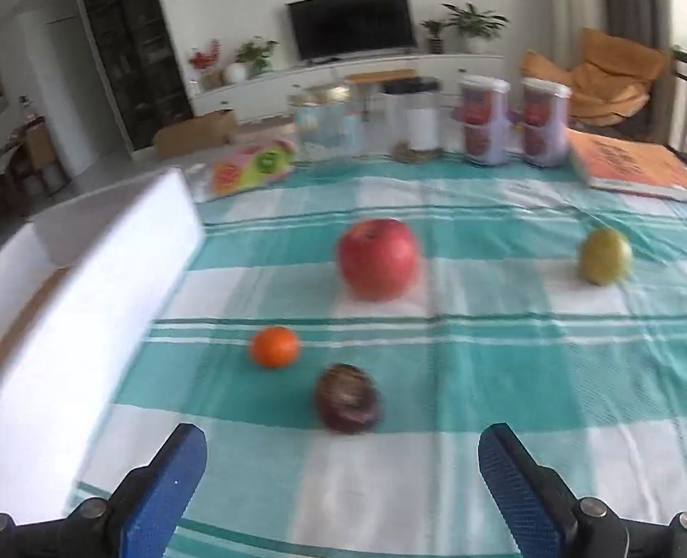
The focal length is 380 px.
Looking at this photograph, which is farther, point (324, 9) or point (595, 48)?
point (324, 9)

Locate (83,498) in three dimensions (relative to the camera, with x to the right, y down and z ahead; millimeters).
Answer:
(-190, 152, 196)

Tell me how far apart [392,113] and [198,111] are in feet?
9.15

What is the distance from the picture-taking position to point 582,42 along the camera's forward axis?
5.510 feet

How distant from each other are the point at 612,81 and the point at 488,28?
1.06 meters

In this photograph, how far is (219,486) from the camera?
0.20 metres

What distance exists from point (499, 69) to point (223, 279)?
2.69 meters

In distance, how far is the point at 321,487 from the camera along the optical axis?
0.633 ft

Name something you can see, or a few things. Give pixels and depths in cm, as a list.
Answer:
- dark round fruit (347, 398): 21.4 cm
- checked tablecloth (614, 393): 20.0 cm

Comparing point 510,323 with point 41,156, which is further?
point 41,156

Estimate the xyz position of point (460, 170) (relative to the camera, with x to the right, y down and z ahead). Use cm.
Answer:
(15.4, -14.6, 47.9)

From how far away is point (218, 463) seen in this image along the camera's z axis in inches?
8.41

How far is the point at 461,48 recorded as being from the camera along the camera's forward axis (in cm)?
231.5

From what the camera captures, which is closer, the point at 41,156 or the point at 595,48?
the point at 595,48

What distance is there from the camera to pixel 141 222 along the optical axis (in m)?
0.33

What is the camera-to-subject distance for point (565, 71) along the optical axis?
1.64 metres

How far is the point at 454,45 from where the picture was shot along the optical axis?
2310 mm

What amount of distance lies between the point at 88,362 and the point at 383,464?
0.24m
